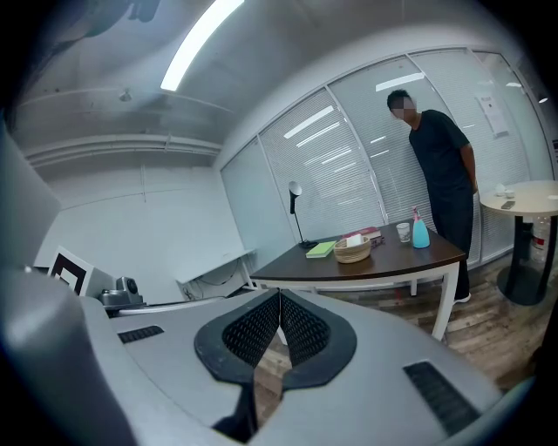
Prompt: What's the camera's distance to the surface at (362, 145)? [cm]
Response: 103.9 cm.

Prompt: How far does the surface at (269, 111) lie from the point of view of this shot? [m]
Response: 1.498 m.

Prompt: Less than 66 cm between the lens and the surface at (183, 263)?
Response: No.

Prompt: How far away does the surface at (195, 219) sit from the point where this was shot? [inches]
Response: 75.5 in.

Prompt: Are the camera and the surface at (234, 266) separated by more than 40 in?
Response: Yes.

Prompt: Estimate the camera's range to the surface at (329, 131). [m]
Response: 1.181 m.

